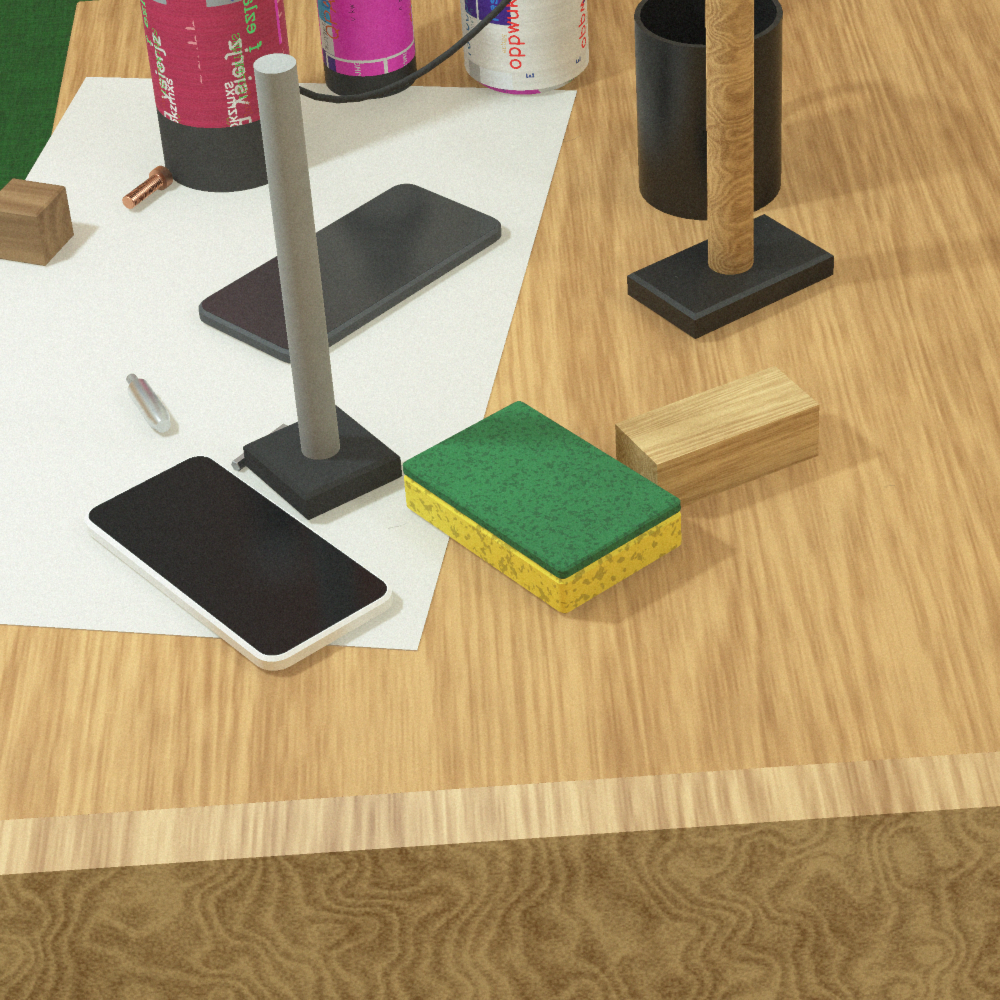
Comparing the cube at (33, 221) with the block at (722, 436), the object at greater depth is the cube.
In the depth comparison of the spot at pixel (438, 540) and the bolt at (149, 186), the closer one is the spot at pixel (438, 540).
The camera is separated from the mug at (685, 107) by 1.35 m.
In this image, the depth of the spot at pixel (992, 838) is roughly 0.67 m.
